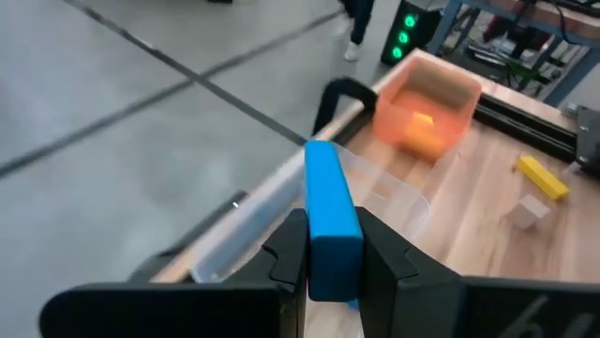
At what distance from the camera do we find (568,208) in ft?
1.415

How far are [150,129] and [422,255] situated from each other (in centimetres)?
182.1

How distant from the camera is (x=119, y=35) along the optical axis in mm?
2246

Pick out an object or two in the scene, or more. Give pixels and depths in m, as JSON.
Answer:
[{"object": "blue bar block", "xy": [327, 203], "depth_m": 0.098}]

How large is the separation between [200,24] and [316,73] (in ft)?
3.679

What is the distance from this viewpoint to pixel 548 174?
0.454m

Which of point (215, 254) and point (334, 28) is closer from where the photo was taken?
point (215, 254)

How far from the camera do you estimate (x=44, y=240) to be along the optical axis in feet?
3.833

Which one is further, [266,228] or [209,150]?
[209,150]

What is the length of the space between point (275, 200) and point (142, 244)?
110.8 cm

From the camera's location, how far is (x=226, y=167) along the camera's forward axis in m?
1.543

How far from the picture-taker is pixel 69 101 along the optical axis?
5.571ft

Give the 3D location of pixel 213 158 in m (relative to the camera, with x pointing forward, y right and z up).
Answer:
(1.577, -0.460, 0.071)

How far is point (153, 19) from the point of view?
2.491m

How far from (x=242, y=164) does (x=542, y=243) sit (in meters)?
1.345

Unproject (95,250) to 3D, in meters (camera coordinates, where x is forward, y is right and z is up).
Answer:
(1.171, -0.805, -0.305)

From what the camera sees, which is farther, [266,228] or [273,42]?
[273,42]

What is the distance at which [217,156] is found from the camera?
1592mm
